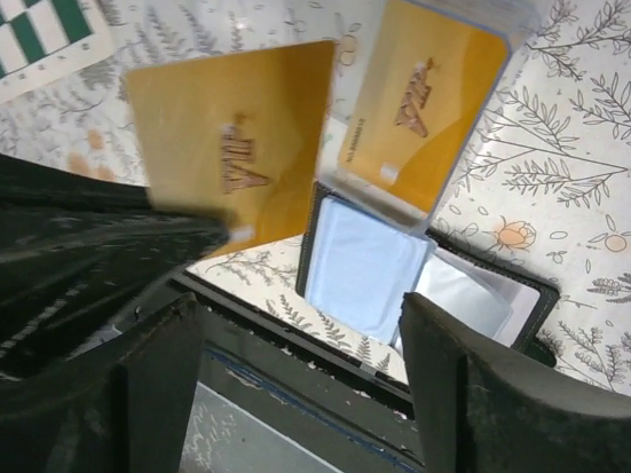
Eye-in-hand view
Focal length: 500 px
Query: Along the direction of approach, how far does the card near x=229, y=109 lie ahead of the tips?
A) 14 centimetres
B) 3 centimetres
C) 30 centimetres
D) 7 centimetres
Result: B
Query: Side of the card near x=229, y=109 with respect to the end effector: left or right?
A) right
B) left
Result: B
